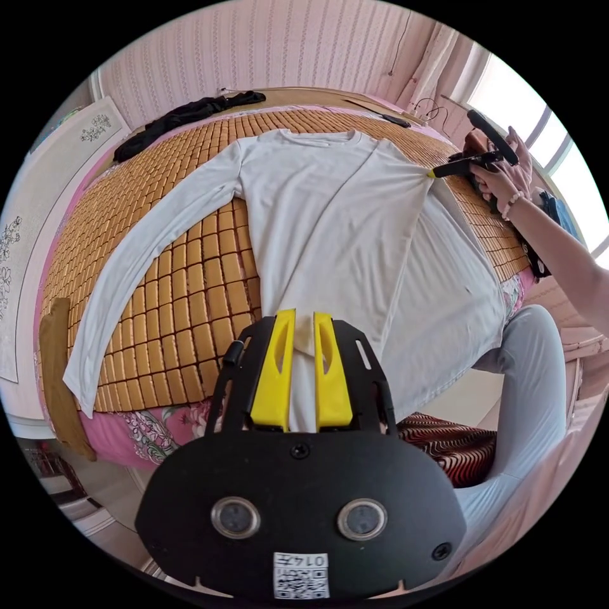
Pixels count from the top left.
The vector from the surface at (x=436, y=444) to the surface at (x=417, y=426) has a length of 4.8 inches.
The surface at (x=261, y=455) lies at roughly 1.7 inches from the camera.
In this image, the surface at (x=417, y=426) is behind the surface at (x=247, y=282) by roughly 6.5 inches.
